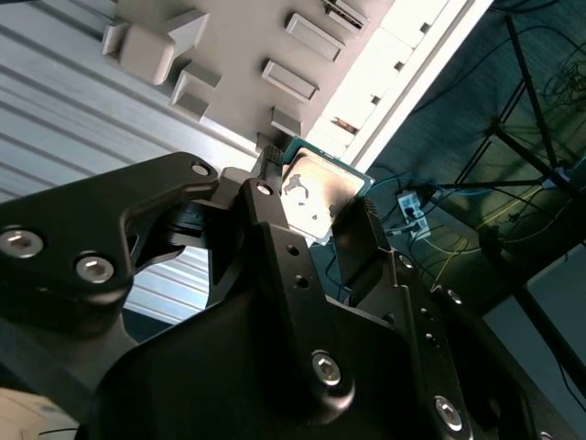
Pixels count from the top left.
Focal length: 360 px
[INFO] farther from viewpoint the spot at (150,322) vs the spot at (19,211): The spot at (150,322).
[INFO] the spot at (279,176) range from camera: 13 cm.
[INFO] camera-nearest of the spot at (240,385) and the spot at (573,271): The spot at (240,385).
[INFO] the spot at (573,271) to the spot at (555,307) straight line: 13 cm.
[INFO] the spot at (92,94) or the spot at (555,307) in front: The spot at (92,94).
